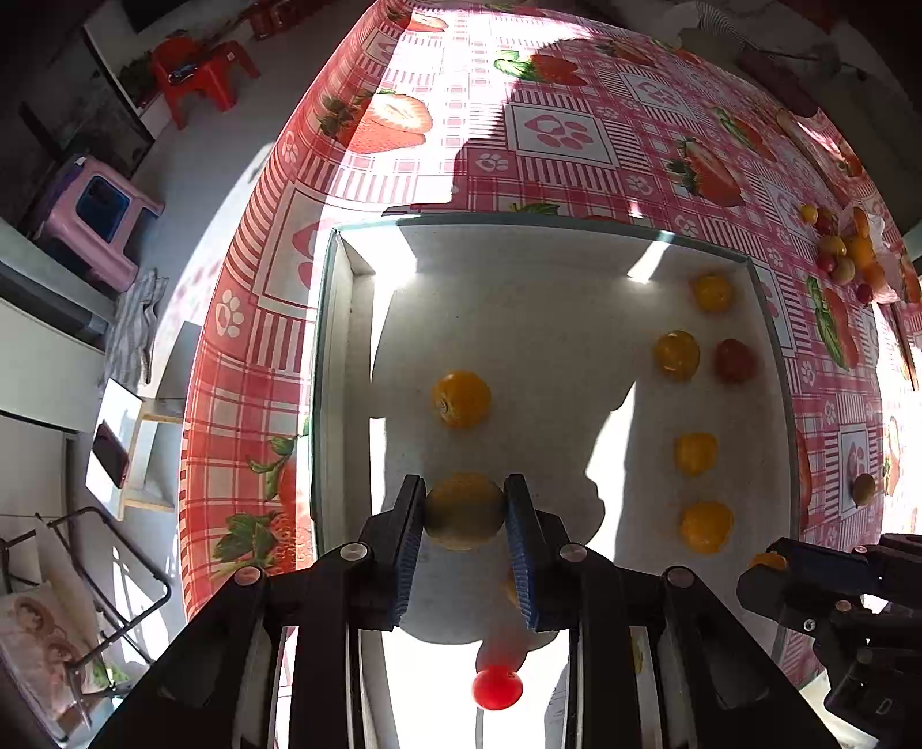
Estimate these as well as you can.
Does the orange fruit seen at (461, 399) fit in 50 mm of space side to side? Yes.
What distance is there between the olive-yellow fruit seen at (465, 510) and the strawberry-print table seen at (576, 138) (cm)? 24.1 cm.
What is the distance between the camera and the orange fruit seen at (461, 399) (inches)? 5.1 in.
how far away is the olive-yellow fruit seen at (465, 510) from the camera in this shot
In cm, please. 11.2 cm.
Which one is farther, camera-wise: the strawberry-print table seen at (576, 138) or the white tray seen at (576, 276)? The strawberry-print table.
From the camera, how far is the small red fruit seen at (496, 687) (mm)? 104 mm.
